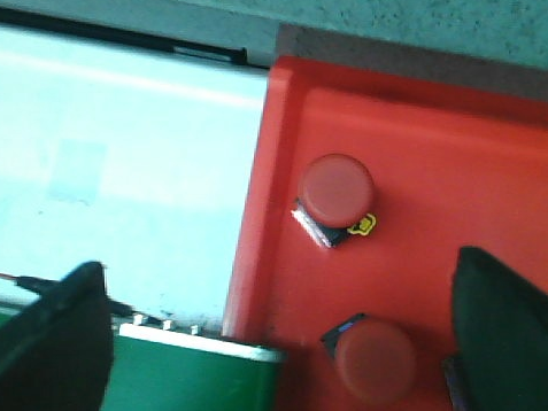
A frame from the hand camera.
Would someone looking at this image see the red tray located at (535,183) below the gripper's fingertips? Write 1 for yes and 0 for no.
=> 0.
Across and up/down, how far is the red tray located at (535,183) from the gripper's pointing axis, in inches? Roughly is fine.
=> It's 6 in to the right and 3 in down.
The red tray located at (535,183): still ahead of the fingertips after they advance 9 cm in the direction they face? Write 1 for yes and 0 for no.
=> 1
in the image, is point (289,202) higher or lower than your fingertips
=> Point (289,202) is higher in the image.
